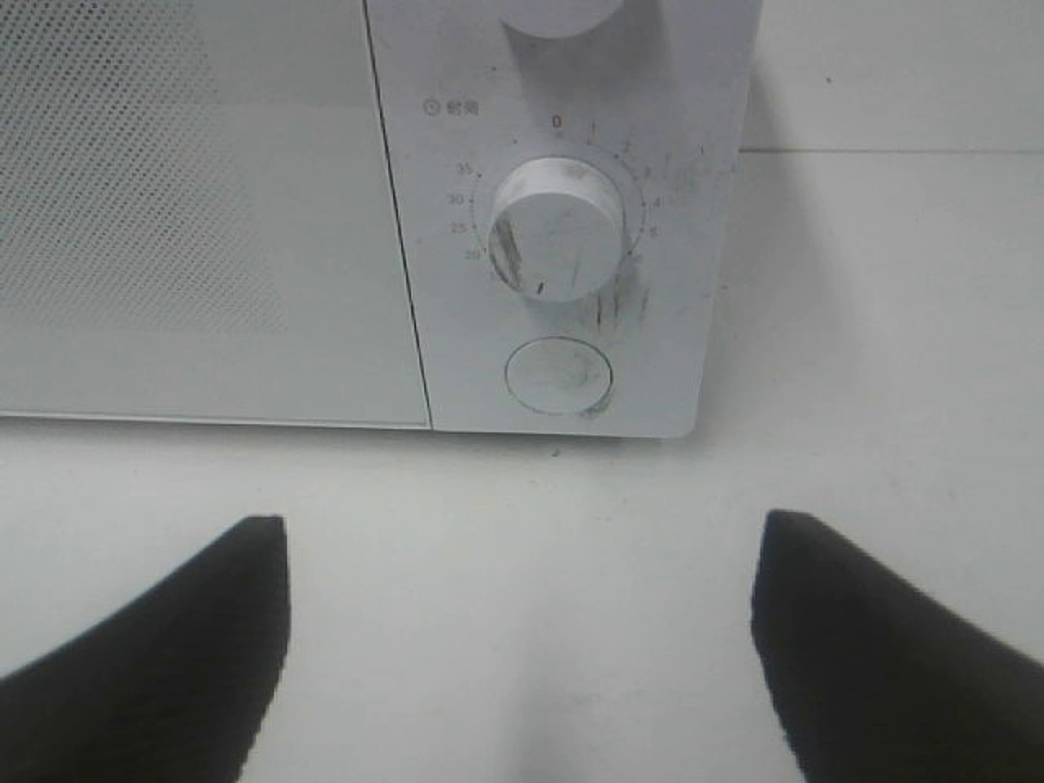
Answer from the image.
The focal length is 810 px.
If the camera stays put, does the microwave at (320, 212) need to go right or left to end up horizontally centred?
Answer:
right
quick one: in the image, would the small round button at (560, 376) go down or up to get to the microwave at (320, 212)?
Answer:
up
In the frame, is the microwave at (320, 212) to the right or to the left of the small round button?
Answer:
left
